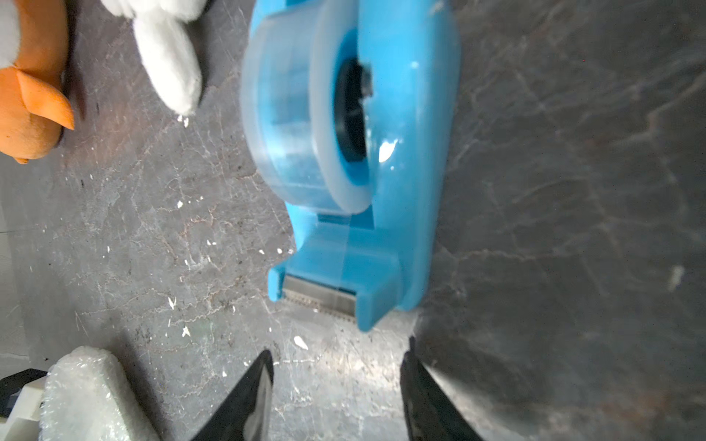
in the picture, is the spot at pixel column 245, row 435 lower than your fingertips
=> yes
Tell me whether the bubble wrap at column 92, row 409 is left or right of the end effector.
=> left
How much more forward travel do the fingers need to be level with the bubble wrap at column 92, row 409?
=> about 2.2 inches
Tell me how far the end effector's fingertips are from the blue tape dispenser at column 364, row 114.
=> about 3.3 inches
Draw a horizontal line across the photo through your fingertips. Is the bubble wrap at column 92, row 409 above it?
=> no
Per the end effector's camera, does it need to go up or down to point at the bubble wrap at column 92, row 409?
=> down
